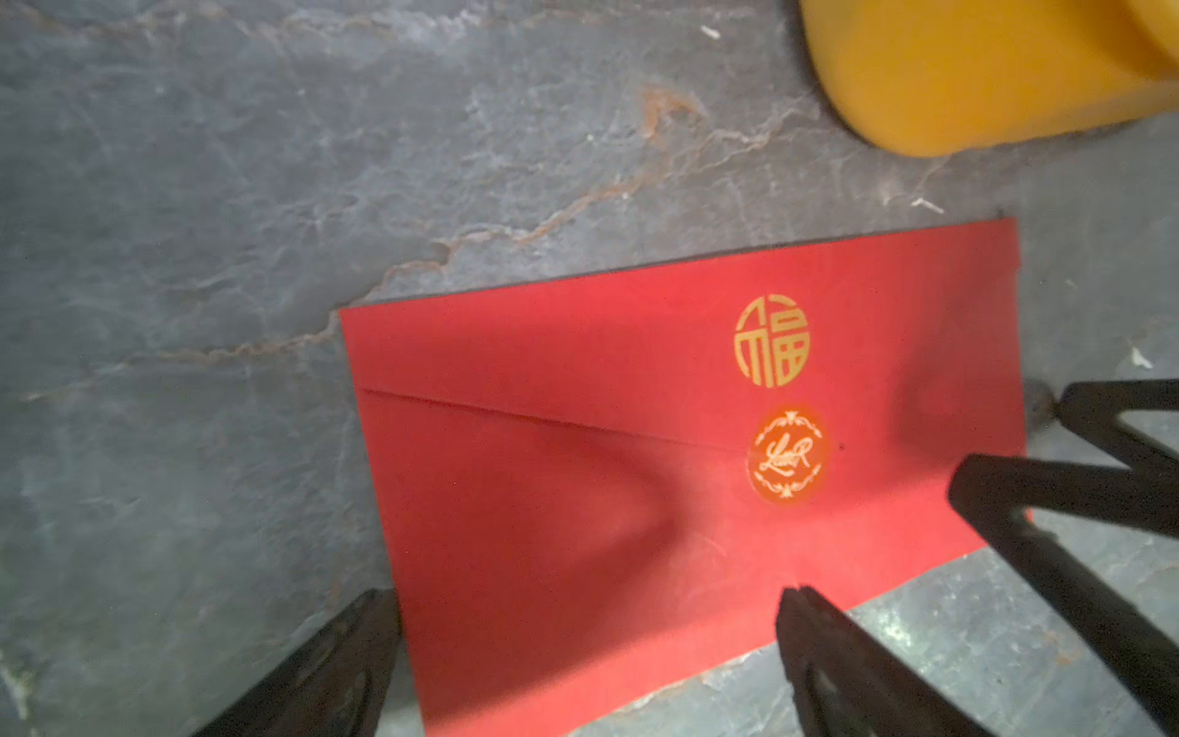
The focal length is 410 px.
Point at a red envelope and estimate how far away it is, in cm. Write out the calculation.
Location: (657, 443)
Opposite edges: (677, 263), (732, 657)
Size in the image = √((732 - 677)² + (657 - 263)²) = 398 px
True size ≈ 11.0 cm
Distance from the camera = focal length · true size / size in the image = 410 · 11.0 / 398 = 11.3 cm
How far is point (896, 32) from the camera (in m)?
0.097
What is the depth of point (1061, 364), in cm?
16.1
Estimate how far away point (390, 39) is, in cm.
9.1
